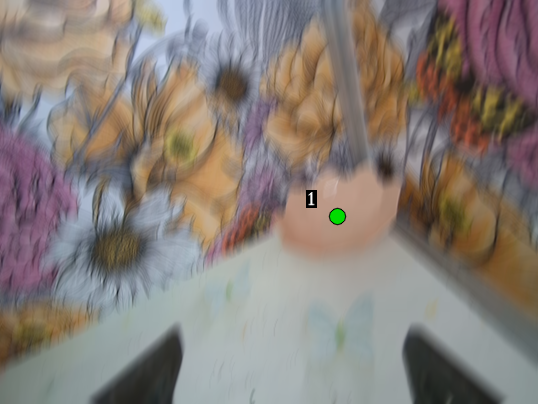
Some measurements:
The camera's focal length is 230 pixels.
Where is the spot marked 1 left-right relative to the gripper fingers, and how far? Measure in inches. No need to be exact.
4 inches right
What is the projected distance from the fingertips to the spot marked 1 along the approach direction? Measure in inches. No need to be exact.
about 15 inches
